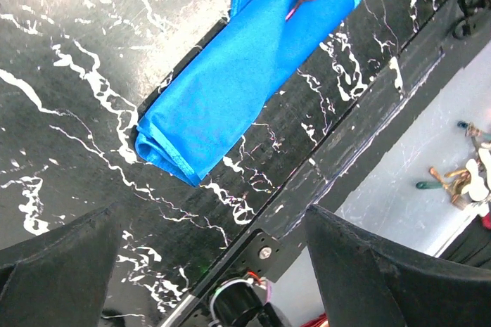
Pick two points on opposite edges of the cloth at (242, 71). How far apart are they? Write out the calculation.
Actual size ~ 7.9 cm
Edges: (209, 42), (270, 96)
Size in the image = sqrt((270 - 209)**2 + (96 - 42)**2) = 81 px
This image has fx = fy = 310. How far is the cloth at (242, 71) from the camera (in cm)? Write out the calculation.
Depth = focal length * actual size / size in the image = 310 * 7.9 / 81 = 30.2 cm
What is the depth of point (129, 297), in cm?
36.2
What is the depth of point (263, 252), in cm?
43.9
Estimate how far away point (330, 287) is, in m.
0.115
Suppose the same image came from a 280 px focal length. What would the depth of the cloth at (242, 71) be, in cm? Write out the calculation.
Depth = focal length * actual size / size in the image = 280 * 7.9 / 81 = 27.3 cm
